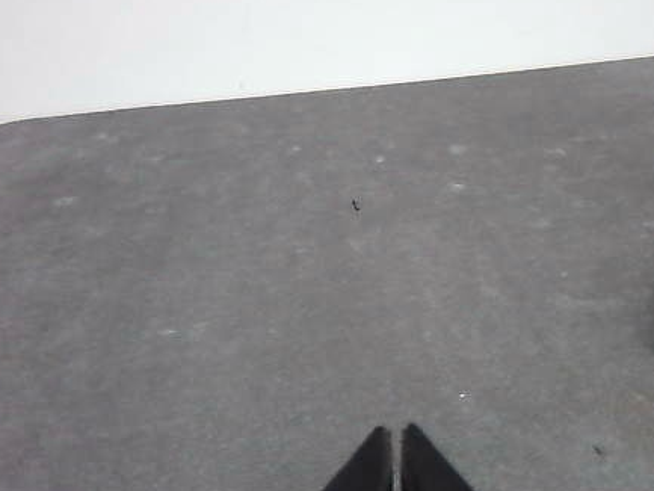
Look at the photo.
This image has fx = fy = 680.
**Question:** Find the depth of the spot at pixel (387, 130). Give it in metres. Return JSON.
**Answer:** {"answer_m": 0.602}

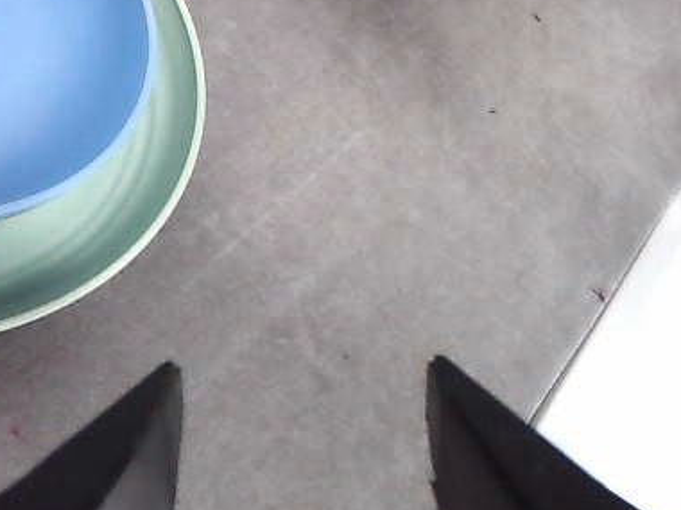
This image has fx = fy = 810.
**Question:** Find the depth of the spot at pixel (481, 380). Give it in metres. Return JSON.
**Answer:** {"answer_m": 0.369}

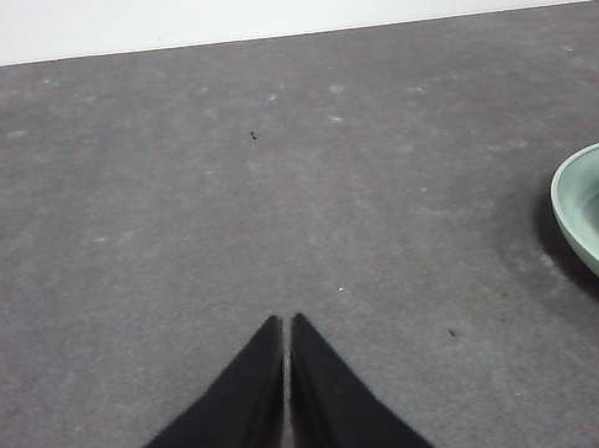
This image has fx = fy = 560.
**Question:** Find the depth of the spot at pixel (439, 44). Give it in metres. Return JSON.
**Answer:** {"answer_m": 0.641}

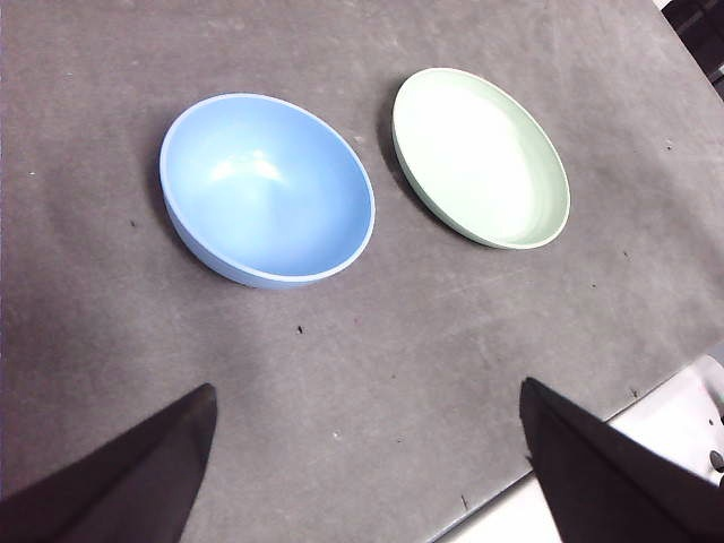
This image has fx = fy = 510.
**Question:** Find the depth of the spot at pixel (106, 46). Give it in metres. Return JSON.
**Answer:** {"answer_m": 0.370}

